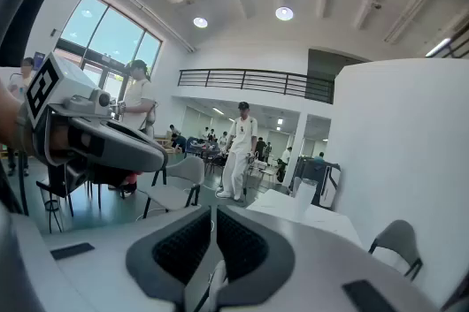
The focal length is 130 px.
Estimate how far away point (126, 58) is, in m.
3.575
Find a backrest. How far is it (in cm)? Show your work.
Pixel: (190, 169)
Edges: (183, 178), (189, 157)
Apparent span = √((189 - 183)² + (178 - 157)²) = 22 px
True span ≈ 25.3 cm
Depth = focal length · true span / apparent span = 130 · 25.3 / 22 = 149.5 cm
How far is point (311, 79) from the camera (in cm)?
356.4
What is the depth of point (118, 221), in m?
1.147
